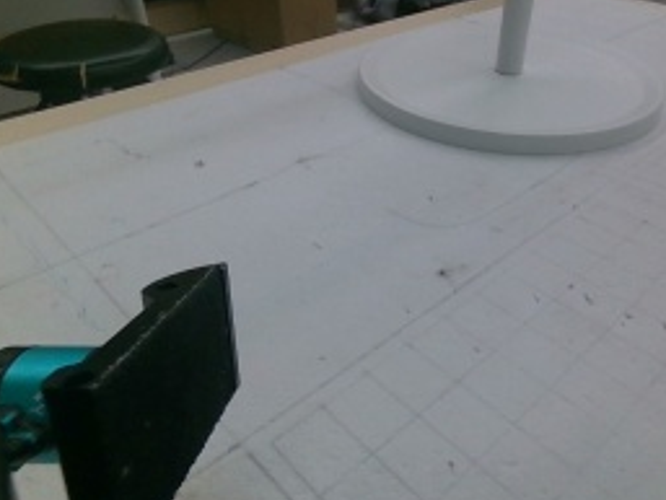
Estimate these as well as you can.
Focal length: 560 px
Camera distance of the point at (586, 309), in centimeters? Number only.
20.9
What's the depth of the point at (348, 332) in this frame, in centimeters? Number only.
20.8
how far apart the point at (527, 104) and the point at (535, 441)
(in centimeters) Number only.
23.9
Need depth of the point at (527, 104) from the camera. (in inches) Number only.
13.4
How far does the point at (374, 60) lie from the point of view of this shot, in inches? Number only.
16.0
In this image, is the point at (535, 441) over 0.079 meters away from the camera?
yes
